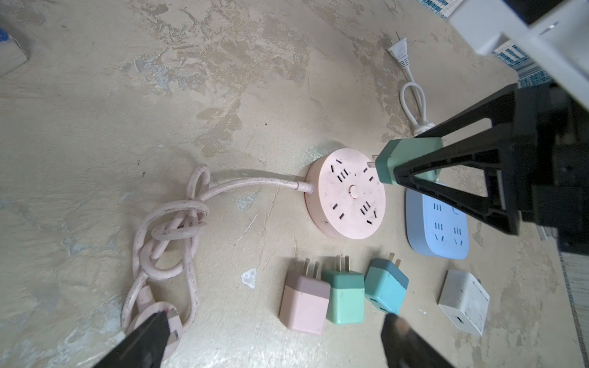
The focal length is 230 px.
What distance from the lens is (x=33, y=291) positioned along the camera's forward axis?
15.1 cm

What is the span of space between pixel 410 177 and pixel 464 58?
53.4cm

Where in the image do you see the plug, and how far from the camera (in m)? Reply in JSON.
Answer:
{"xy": [405, 157], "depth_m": 0.204}

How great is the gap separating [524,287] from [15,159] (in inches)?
29.27

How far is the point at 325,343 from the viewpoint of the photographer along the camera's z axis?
255mm

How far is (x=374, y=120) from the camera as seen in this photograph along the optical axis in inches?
14.09

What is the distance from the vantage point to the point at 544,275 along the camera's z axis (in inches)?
20.49

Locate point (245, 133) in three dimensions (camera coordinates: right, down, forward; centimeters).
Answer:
(-5.6, -5.3, 25.0)

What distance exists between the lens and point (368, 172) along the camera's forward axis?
0.290 metres

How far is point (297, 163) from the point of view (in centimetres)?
27.6

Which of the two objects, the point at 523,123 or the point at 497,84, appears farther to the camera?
the point at 497,84

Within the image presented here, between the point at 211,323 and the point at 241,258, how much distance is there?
5.7 centimetres

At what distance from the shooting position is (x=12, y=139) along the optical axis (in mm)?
155

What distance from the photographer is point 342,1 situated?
0.375 meters

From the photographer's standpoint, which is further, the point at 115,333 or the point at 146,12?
the point at 146,12

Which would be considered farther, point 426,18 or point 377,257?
point 426,18

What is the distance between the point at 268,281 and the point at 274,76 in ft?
0.745

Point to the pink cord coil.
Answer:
(168, 234)

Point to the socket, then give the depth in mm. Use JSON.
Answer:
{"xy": [345, 194], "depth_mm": 266}

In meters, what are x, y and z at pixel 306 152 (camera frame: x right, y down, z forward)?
(0.013, -0.038, 0.285)
